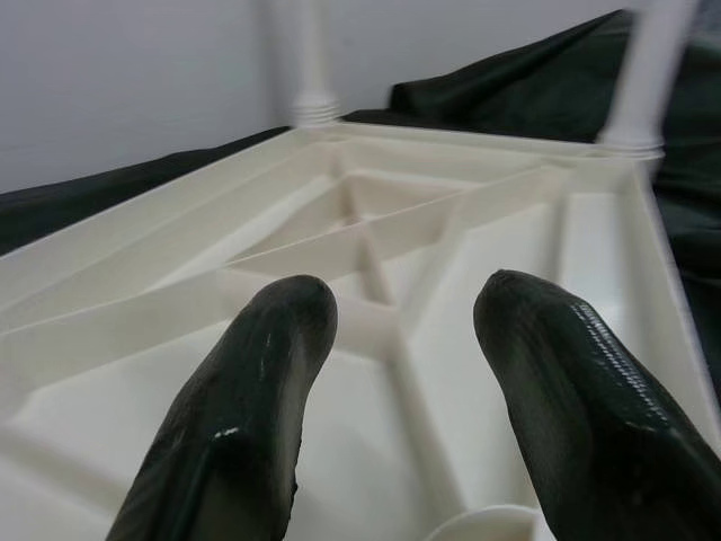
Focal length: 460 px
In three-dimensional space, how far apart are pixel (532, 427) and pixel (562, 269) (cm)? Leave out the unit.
19.8
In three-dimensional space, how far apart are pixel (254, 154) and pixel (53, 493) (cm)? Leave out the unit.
28.6
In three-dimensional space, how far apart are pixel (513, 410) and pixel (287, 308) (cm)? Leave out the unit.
4.4
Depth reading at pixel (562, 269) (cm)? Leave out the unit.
25.2
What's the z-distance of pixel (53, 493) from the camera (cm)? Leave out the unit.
15.4
